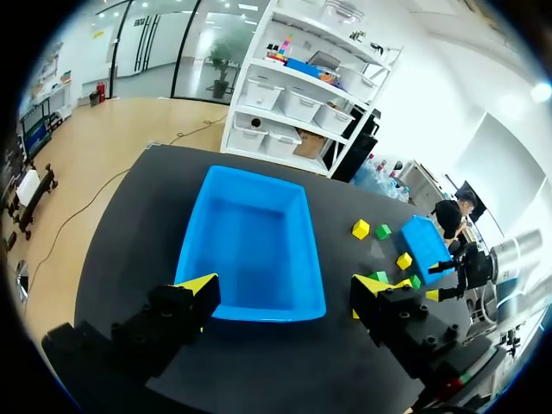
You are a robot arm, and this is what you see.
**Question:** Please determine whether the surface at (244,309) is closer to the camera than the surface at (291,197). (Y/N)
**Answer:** Y.

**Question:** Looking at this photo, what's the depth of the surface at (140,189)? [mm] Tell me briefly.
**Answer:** 268 mm, roughly.

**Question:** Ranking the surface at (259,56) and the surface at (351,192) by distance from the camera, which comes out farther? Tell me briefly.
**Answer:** Looks like the surface at (259,56).

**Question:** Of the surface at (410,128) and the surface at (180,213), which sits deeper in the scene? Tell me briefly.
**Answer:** The surface at (410,128) is deeper.

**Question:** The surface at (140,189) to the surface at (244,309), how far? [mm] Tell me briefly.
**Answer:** Straight line: 297 mm.

